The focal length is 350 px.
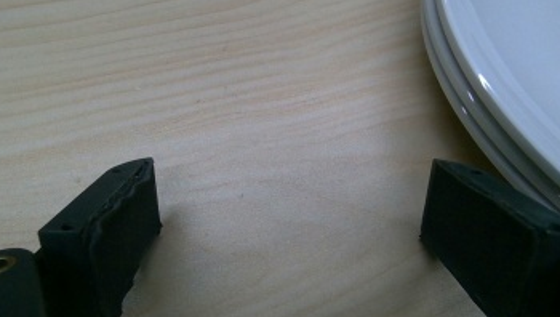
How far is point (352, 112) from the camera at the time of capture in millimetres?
123

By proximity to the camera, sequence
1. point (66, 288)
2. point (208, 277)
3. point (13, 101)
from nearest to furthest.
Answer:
point (66, 288) → point (208, 277) → point (13, 101)

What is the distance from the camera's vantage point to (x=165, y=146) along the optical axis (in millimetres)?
110

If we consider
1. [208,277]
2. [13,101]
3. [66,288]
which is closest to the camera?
[66,288]

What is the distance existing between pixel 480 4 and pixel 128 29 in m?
0.133

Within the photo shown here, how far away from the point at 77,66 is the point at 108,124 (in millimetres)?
31

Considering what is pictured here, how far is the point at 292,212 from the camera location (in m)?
0.103

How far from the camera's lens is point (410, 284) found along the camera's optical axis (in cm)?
9.5

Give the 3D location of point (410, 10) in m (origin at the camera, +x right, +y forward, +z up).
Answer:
(0.056, 0.153, 0.064)

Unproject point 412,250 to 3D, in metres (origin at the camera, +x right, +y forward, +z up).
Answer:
(0.037, 0.100, -0.026)

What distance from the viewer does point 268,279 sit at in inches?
3.62

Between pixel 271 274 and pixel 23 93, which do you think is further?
pixel 23 93

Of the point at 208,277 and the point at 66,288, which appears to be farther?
the point at 208,277

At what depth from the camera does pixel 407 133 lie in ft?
0.394

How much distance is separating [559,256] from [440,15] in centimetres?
8.1

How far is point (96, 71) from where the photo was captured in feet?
0.403

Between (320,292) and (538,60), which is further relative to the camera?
(538,60)

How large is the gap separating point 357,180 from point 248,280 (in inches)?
1.79

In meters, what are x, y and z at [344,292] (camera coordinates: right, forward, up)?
(0.017, 0.092, -0.035)

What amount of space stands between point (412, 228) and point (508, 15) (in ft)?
0.307

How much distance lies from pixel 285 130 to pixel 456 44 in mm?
57

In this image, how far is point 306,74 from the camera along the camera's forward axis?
0.130m

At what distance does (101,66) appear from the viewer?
0.124m
